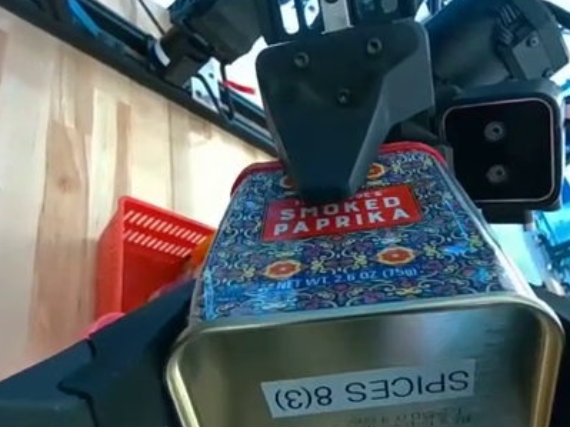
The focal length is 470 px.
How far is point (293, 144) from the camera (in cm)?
12.0
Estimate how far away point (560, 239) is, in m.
3.727
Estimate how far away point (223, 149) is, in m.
0.656
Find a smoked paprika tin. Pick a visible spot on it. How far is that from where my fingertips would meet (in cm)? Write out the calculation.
Where the fingertips would meet: pixel (364, 302), depth ≈ 10.9 cm
Smoked paprika tin: pixel (365, 362), depth ≈ 7.6 cm
Forward = object depth - fingertip depth = 7.6 - 10.9 = -3.3 cm
Right of the fingertips ≈ -0.3 cm
Down from the fingertips ≈ 0.4 cm
Straight-line distance = √(forward² + right² + down²) = √((-3.3)² + (-0.3)² + 0.4²) = 3.3 cm
